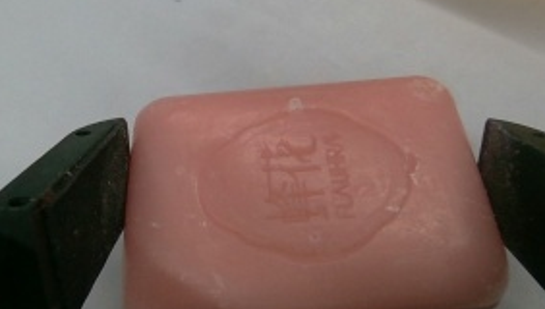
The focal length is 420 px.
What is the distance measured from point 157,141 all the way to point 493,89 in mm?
105

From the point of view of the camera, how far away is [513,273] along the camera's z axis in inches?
4.27

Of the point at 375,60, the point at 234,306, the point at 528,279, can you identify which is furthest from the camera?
the point at 375,60

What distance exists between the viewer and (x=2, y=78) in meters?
0.13

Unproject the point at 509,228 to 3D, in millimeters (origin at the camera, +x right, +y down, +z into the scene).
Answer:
(46, 14, 83)

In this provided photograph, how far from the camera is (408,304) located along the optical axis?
72 millimetres

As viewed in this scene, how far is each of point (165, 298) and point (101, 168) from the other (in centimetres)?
2.6

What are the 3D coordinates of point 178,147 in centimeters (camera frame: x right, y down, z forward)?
(-1.8, -0.1, 8.1)

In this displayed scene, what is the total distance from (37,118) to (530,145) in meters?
0.13

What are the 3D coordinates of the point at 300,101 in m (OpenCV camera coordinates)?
(0.006, -0.011, 0.083)

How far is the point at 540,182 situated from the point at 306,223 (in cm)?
4.3

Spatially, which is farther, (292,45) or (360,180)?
(292,45)

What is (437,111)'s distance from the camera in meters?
0.08

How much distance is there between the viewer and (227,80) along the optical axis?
0.13m

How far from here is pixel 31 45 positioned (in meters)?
0.14

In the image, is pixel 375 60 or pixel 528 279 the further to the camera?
pixel 375 60

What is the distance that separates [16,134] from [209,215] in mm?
85

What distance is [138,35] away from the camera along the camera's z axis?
0.14 metres

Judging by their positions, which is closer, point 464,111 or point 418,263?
point 418,263

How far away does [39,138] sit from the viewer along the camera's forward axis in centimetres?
12.5

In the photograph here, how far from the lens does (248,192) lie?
76 mm

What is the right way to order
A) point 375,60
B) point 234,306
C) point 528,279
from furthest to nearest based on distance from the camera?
1. point 375,60
2. point 528,279
3. point 234,306
